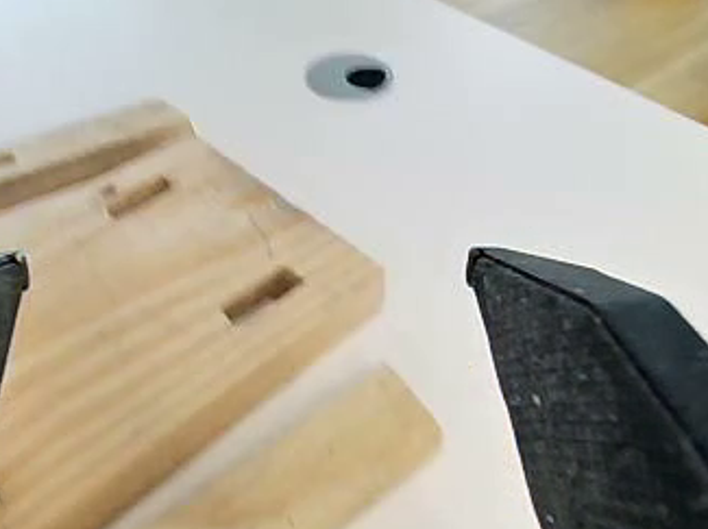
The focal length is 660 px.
Tell me the distance from the viewpoint to the spot at pixel (x=275, y=275).
28.1 centimeters
Give me the depth of the spot at pixel (x=515, y=277).
9.3 centimeters
Need the closer of the spot at pixel (x=125, y=255) and the spot at pixel (x=700, y=421) to the camera.
the spot at pixel (x=700, y=421)
Please tell me the depth of the spot at pixel (x=75, y=183) as seen from the camera.
33.8 centimeters
depth of the spot at pixel (x=343, y=427)
23.6 centimeters
Would you say the spot at pixel (x=645, y=456) sits under 10 centimeters away from the camera? (yes/no)
yes
Say how far the spot at pixel (x=75, y=183) is from the spot at pixel (x=275, y=275).
13.8 centimeters
